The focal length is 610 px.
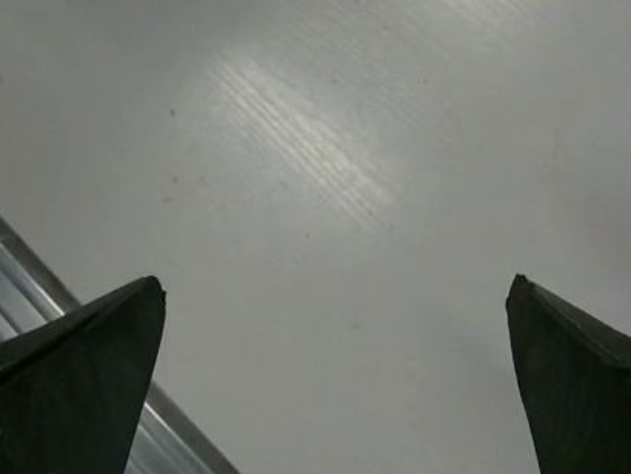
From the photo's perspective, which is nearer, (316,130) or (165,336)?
(316,130)

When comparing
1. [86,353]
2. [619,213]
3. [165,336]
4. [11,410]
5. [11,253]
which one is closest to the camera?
[11,410]

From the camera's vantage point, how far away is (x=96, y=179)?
16.39 inches

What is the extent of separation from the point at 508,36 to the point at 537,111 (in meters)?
0.04

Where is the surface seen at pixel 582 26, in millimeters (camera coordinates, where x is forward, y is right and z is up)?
(280, 128, 101)

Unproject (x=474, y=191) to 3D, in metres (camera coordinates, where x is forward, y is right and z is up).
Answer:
(0.314, 0.084, 0.024)

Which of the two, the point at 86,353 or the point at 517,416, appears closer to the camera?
the point at 86,353

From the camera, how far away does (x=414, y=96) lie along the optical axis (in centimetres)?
31.8

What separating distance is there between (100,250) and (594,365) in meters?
0.38

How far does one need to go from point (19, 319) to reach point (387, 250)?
0.966 feet

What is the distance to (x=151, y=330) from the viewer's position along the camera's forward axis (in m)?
0.15

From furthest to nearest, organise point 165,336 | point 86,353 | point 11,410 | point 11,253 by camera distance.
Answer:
point 11,253
point 165,336
point 86,353
point 11,410

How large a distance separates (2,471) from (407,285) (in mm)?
267

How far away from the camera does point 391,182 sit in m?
0.33

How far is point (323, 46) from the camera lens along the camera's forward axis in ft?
1.10

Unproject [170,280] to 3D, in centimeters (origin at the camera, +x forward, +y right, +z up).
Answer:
(40.5, -9.5, -2.8)

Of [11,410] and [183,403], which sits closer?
[11,410]

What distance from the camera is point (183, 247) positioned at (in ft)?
1.30

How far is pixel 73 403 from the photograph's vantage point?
108 mm

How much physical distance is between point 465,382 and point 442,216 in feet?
0.31

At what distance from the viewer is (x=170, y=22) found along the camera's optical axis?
373mm

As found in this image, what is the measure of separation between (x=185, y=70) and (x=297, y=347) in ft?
0.60

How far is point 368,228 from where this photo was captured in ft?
1.12
